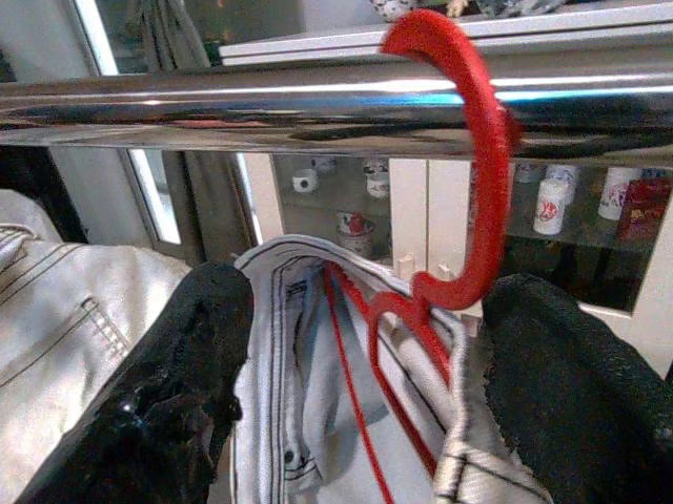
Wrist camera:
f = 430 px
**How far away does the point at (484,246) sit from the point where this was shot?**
66 millimeters

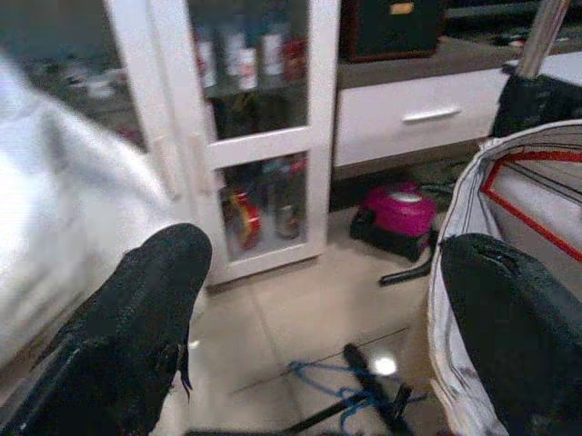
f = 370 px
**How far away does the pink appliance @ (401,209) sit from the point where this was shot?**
1085 millimeters

